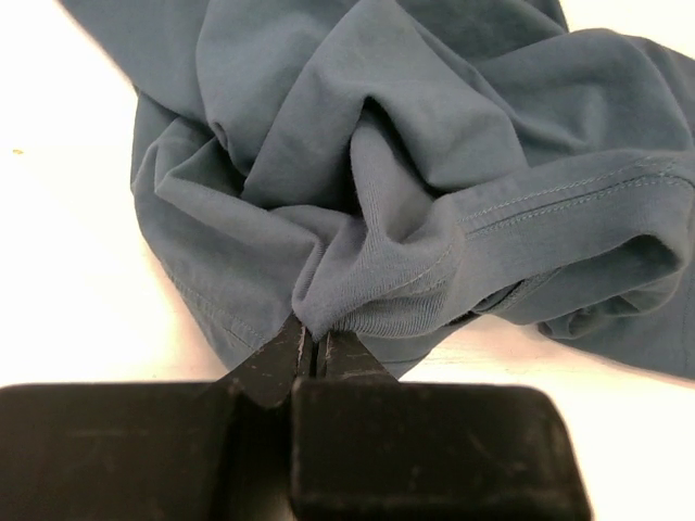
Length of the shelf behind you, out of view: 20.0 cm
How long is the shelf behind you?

The shelf behind me is 20.0 cm long.

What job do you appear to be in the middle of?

Grasping a garment, perhaps to fold it.

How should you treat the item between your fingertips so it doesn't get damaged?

Pull gently, without straining the seams.

In terms of distance to the camera, which is greater: the surface at (507,142) or the surface at (35,41)?

The surface at (35,41)

The surface at (620,52) vs the dark slate-blue soft fabric t-shirt at (434,162): is the first one farther from the camera?

Yep

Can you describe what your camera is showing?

Black gripper jaws are at a crumpled, dark blue-grey piece of fabric with stitched seams, lying on a pale surface.

Which is closer to the camera if you compare the surface at (508,37) and the surface at (298,153)?

The surface at (298,153)

Tell me the distance between the camera and the surface at (634,386).

25.8cm

